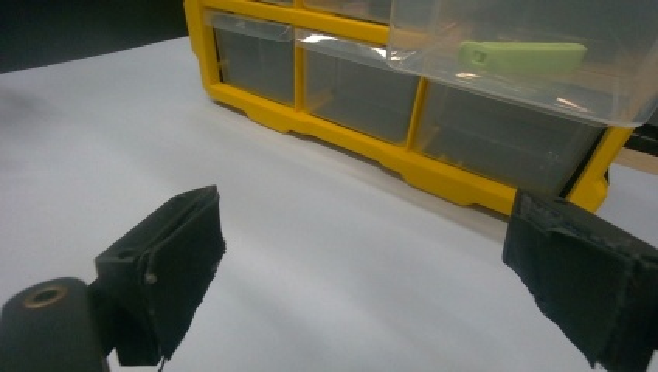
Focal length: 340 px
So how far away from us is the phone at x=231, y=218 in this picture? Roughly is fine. Not in this picture
camera to the organiser at x=326, y=86 distance pls
Roughly is fine. 310 mm
Compute the depth of the spot at pixel x=280, y=30 in camera coordinates. Roughly is fine. 298 mm
